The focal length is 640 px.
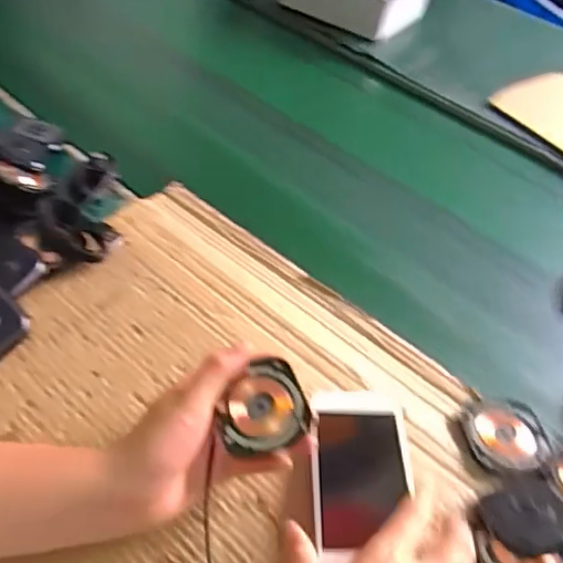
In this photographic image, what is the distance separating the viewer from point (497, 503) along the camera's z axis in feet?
1.50

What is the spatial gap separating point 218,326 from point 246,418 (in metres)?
0.14

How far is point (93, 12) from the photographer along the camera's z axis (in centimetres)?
92.4

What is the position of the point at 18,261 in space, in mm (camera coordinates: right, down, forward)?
(-219, -16, 518)

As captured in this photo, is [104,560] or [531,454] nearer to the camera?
[104,560]

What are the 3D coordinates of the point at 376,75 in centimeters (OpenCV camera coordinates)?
(12.6, -27.4, 85.0)

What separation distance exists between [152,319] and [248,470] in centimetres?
16.0

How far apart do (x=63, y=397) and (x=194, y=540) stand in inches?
5.58

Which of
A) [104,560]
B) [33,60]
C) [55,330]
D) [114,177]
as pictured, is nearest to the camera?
[104,560]

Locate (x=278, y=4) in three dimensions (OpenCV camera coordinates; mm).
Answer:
(-5, -406, 922)

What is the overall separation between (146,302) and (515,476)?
0.31 m

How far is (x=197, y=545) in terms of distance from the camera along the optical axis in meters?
0.42

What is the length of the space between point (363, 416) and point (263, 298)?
14.1cm

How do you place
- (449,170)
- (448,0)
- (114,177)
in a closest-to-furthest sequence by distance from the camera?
(114,177) → (449,170) → (448,0)

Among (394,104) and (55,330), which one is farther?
(394,104)

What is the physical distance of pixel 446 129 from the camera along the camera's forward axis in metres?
0.76

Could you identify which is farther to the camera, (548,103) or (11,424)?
(548,103)

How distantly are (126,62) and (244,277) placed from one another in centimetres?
42.0

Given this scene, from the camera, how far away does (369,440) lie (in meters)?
0.47

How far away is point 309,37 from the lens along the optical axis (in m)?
0.91

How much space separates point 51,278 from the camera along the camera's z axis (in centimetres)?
53.7

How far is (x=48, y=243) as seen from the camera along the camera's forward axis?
1.792 feet

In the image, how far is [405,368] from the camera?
0.54 metres
